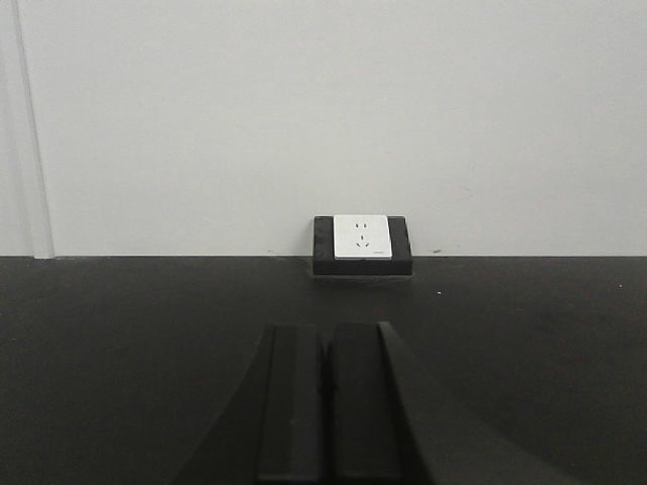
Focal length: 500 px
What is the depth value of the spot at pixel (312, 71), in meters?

0.750 m

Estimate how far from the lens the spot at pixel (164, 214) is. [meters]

0.807 m

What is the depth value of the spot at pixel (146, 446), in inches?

15.4 in

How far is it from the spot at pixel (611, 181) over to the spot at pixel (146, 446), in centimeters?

76.2 cm

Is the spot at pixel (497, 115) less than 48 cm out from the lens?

Nope

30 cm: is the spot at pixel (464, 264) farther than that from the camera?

Yep

